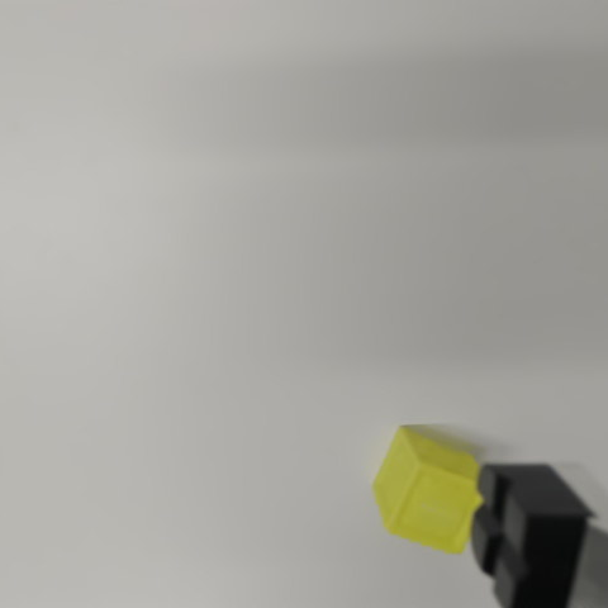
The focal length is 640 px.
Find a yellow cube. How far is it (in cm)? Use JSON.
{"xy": [427, 489], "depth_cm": 42.4}
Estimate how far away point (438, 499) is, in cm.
42.6
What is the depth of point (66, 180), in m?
0.43
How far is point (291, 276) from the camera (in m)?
0.44
